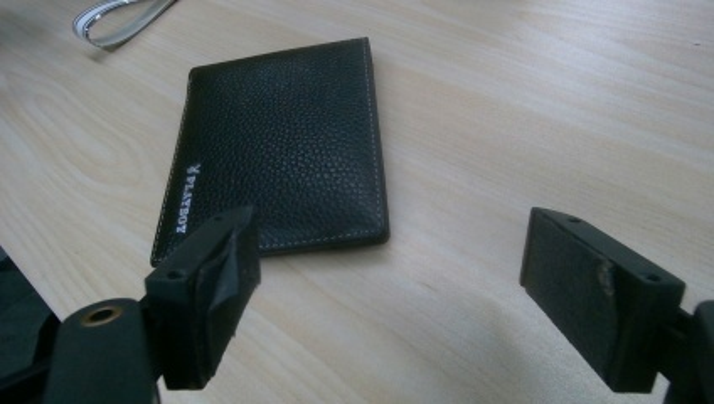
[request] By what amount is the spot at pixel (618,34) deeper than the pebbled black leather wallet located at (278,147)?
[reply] The additional distance from the camera to the spot at pixel (618,34), beyond the pebbled black leather wallet located at (278,147), is 2.5 cm.
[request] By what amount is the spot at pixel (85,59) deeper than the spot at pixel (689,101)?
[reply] The additional distance from the camera to the spot at pixel (85,59), beyond the spot at pixel (689,101), is 8.6 cm.
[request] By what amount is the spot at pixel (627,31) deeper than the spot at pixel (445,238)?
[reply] The additional distance from the camera to the spot at pixel (627,31), beyond the spot at pixel (445,238), is 4.2 cm.
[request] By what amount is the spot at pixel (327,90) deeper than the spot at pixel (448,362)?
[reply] The additional distance from the camera to the spot at pixel (327,90), beyond the spot at pixel (448,362), is 5.3 cm.
